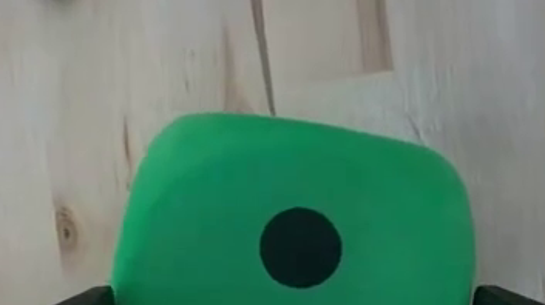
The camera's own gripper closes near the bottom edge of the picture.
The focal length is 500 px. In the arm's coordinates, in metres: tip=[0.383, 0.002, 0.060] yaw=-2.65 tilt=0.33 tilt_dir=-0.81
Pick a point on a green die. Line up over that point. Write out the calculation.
Green die: pixel (294, 267)
Where the gripper would land: (297, 303)
Error right in the image ~ -0.001 m
Error up in the image ~ 0.009 m
Image right, in the arm's axes = (cos(yaw), sin(yaw)) = (cos(-2.65), sin(-2.65)) = (-0.882, -0.472)
Image up, in the arm's axes = (-sin(yaw), cos(yaw)) = (0.472, -0.882)
Move = error right * image right + error up * image up = -0.001 * (-0.882, -0.472) + 0.009 * (0.472, -0.882) = (0.005, -0.007) m
Goal = tip + move = (0.383, 0.002) + (0.005, -0.007) = (0.388, -0.005) m
Distance to move = sqrt(0.005**2 + (-0.007)**2) = 0.009 m
Lined up before the move (within 0.02 m)? 0.009 < 0.02, so yes
